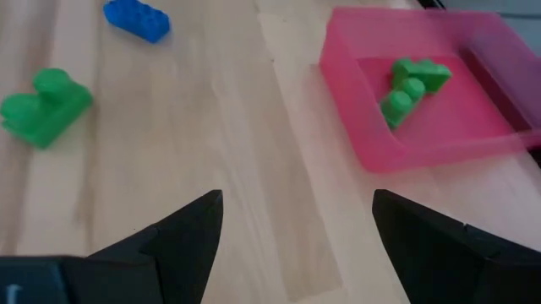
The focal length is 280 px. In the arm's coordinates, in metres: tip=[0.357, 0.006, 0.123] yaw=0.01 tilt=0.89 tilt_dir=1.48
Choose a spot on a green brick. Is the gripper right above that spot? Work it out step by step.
Green brick: pixel (38, 114)
Spot straight below the gripper: (263, 256)
Offset right in the image ≈ -0.181 m
Offset up in the image ≈ 0.093 m
Image right, in the arm's axes = (cos(yaw), sin(yaw)) = (cos(0.01), sin(0.01)) = (1.000, 0.010)
Image up, in the arm's axes = (-sin(yaw), cos(yaw)) = (-0.010, 1.000)
Move = offset right · image right + offset up · image up = -0.181 · (1.000, 0.010) + 0.093 · (-0.010, 1.000) = (-0.182, 0.091) m
Target = tip + move = (0.357, 0.006) + (-0.182, 0.091) = (0.175, 0.097) m
Distance to move = √((-0.182)² + 0.091²) = 0.203 m
Lined up (within 0.02 m)? 0.203 ≥ 0.02, so no
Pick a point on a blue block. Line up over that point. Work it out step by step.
Blue block: pixel (130, 15)
Spot straight below the gripper: (263, 256)
Offset right in the image ≈ -0.151 m
Offset up in the image ≈ 0.234 m
Image right, in the arm's axes = (cos(yaw), sin(yaw)) = (cos(0.01), sin(0.01)) = (1.000, 0.010)
Image up, in the arm's axes = (-sin(yaw), cos(yaw)) = (-0.010, 1.000)
Move = offset right · image right + offset up · image up = -0.151 · (1.000, 0.010) + 0.234 · (-0.010, 1.000) = (-0.153, 0.232) m
Target = tip + move = (0.357, 0.006) + (-0.153, 0.232) = (0.204, 0.238) m
Distance to move = √((-0.153)² + 0.232²) = 0.278 m
Lined up to begin with (within 0.02 m)? 0.278 ≥ 0.02, so no
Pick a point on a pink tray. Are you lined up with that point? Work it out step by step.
Pink tray: pixel (455, 130)
Spot straight below the gripper: (263, 256)
Offset right in the image ≈ 0.226 m
Offset up in the image ≈ 0.149 m
Image right, in the arm's axes = (cos(yaw), sin(yaw)) = (cos(0.01), sin(0.01)) = (1.000, 0.010)
Image up, in the arm's axes = (-sin(yaw), cos(yaw)) = (-0.010, 1.000)
Move = offset right · image right + offset up · image up = 0.226 · (1.000, 0.010) + 0.149 · (-0.010, 1.000) = (0.225, 0.151) m
Target = tip + move = (0.357, 0.006) + (0.225, 0.151) = (0.582, 0.157) m
Distance to move = √(0.225² + 0.151²) = 0.271 m
Lined up (within 0.02 m)? 0.271 ≥ 0.02, so no
